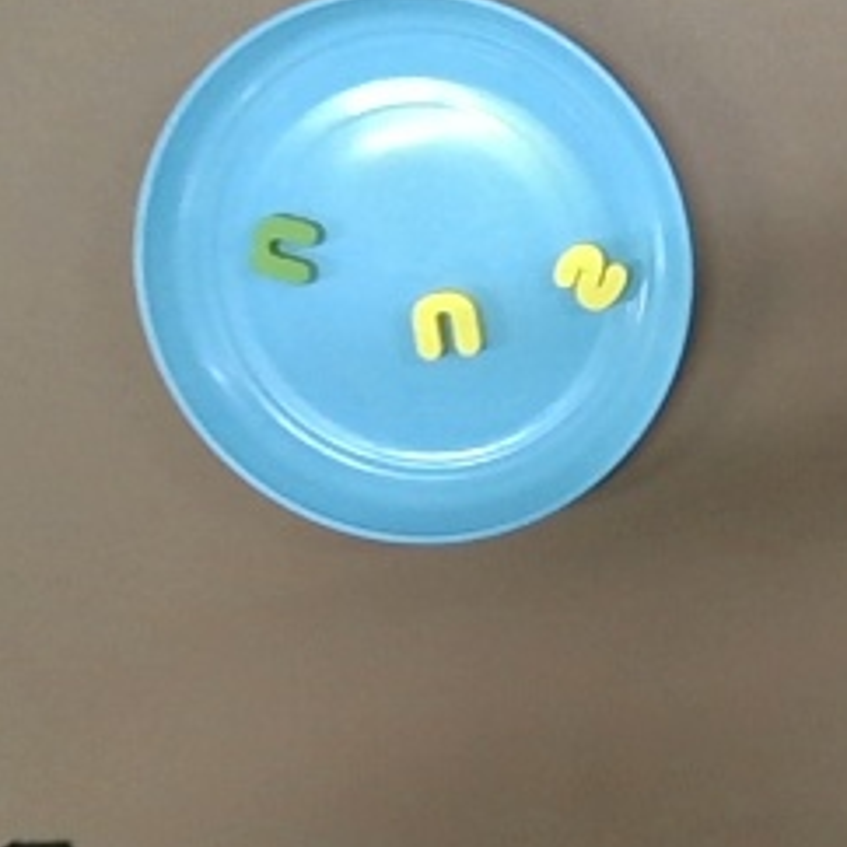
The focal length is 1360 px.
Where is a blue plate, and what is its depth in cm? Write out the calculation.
Location: (421, 271)
Endpoints: (138, 264), (691, 264)
Apparent span = 691 - 138 = 553 px
Physical span ≈ 19.6 cm
Distance = focal length · physical span / apparent span = 1360 · 19.6 / 553 = 48.2 cm
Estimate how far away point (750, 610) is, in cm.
51.6
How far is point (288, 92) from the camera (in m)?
0.479
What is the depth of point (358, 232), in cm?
49.3
